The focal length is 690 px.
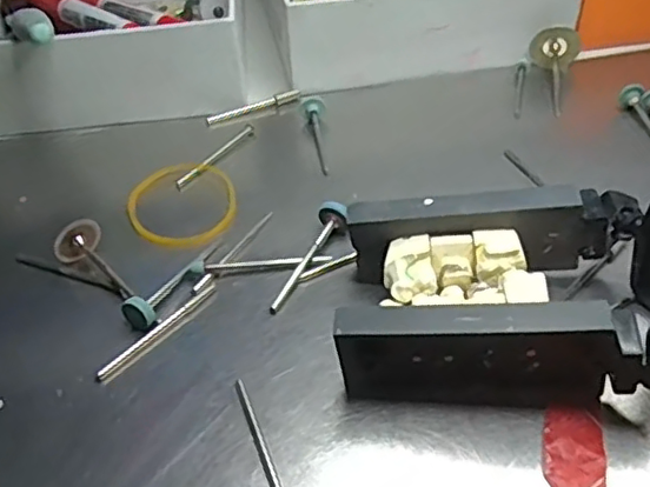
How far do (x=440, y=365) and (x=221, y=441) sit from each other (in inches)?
7.90

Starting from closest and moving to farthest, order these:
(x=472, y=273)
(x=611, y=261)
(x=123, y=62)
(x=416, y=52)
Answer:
(x=472, y=273) → (x=611, y=261) → (x=123, y=62) → (x=416, y=52)

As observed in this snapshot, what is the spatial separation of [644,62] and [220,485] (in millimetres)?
283

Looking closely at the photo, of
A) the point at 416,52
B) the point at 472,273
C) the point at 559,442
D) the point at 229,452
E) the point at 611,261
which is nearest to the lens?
the point at 559,442

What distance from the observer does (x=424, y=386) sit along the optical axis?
0.174m

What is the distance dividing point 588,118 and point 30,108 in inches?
9.76

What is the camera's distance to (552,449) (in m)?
0.164

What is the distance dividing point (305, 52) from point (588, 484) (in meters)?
0.205

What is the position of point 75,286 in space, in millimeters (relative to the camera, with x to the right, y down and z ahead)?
(-118, 20, 326)

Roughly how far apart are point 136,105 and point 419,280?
161 millimetres

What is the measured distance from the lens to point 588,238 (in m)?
0.190

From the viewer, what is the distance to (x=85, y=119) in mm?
292

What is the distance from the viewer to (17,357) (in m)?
0.299

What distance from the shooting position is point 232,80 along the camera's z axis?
0.948 feet

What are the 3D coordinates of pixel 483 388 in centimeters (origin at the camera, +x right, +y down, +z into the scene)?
(4.0, 3.7, 17.3)

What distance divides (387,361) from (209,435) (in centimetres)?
19.6

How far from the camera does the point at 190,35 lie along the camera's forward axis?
0.897 ft

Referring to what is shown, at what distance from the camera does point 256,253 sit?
322 mm

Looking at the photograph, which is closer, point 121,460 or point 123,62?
point 123,62

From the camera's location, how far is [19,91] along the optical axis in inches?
11.14

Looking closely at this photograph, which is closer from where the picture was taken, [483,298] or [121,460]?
[483,298]

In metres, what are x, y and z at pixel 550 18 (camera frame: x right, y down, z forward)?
(0.099, -0.099, 0.302)

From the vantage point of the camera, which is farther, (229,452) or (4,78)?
(229,452)
